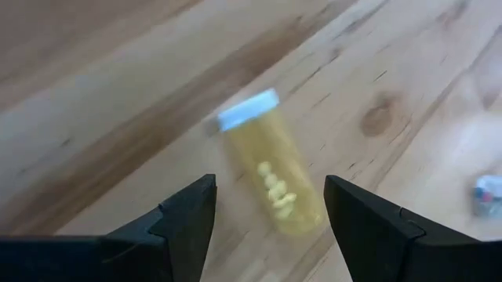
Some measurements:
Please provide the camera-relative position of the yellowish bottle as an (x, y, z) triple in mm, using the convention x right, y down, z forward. [0, -9, 125]
